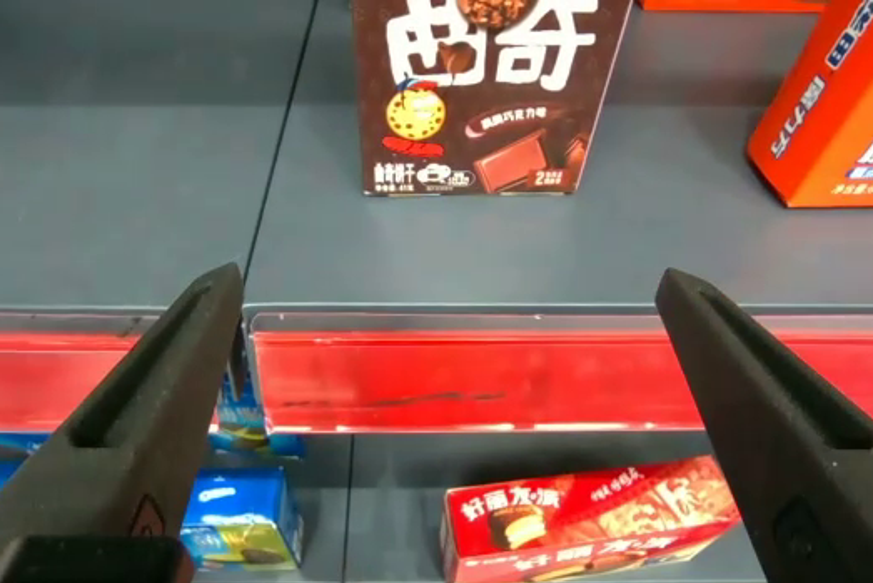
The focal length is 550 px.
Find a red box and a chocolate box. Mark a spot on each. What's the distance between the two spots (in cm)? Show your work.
Red box: pixel (534, 532), depth ≈ 44.2 cm
Chocolate box: pixel (481, 69), depth ≈ 19.0 cm
Offset across the image ≈ 28.0 cm
Depth offset = 44.2 - 19.0 = 25.2 cm
Total distance = √(offset across the image² + depth offset²) = √(28.0² + 25.2²) = 37.7 cm
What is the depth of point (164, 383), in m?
0.087
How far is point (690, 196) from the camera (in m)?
0.233
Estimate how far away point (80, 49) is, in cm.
31.3
